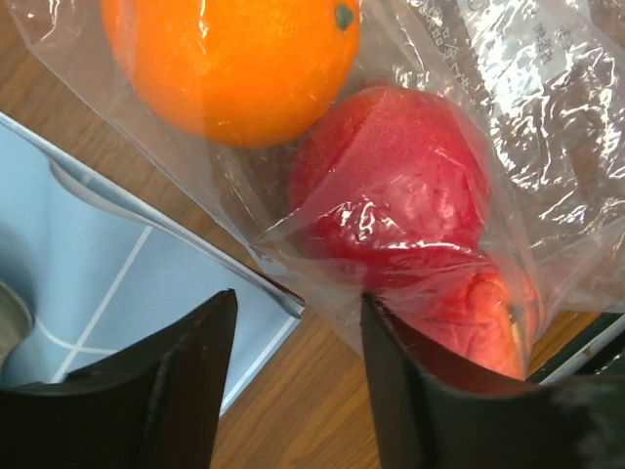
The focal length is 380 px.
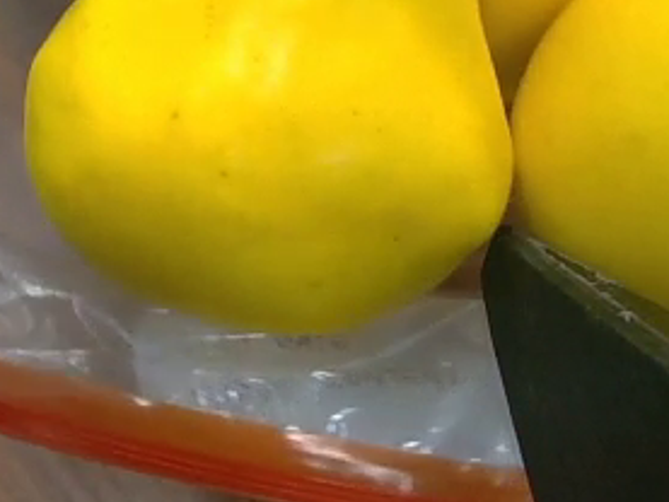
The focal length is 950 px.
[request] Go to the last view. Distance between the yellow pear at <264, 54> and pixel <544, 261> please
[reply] about 4.7 cm
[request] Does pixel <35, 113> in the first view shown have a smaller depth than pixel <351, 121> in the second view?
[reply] no
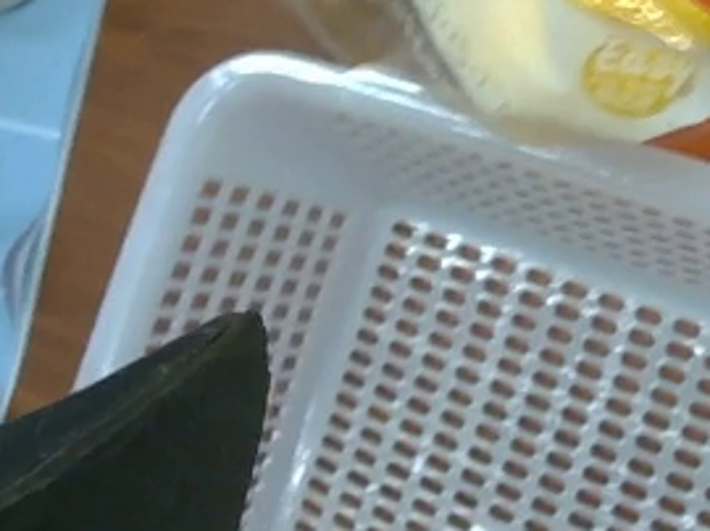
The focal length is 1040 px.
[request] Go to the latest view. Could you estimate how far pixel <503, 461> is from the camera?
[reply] about 42.2 cm
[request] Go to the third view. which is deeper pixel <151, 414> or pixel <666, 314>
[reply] pixel <666, 314>
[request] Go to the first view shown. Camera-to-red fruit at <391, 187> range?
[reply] about 12.5 cm
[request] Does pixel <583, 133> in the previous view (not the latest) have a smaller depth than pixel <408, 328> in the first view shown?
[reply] no
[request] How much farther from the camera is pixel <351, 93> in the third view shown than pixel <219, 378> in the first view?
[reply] 22.5 cm
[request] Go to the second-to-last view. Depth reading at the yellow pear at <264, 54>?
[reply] about 11.8 cm
